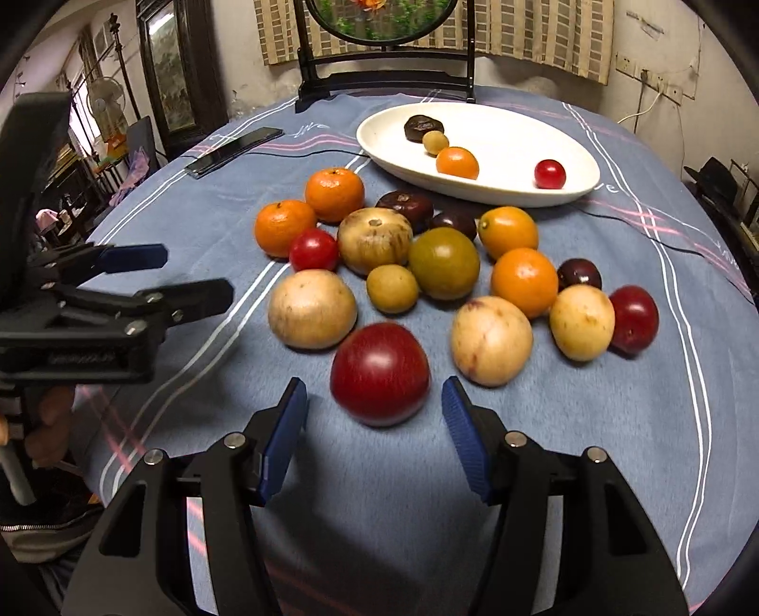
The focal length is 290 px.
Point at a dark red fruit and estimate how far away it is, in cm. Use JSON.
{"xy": [380, 368], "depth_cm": 9.9}
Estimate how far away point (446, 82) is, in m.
0.424
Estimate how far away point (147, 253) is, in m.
0.157
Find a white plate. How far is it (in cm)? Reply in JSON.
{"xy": [507, 142], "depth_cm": 28.4}
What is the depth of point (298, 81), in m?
1.045
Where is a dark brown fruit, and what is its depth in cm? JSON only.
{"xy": [417, 125], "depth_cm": 27.5}
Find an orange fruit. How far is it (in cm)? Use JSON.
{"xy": [525, 279], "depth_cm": 12.9}
